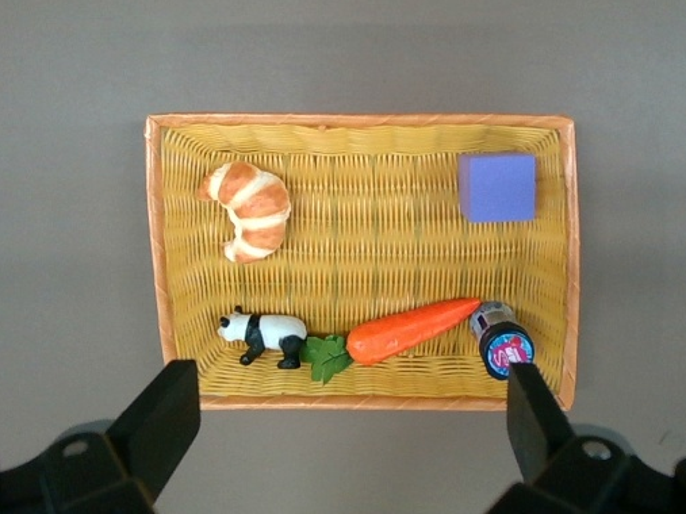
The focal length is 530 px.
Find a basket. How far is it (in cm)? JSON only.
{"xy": [379, 242], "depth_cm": 54.8}
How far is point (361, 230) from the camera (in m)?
0.547
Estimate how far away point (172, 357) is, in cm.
50.2
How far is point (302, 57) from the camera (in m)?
0.533
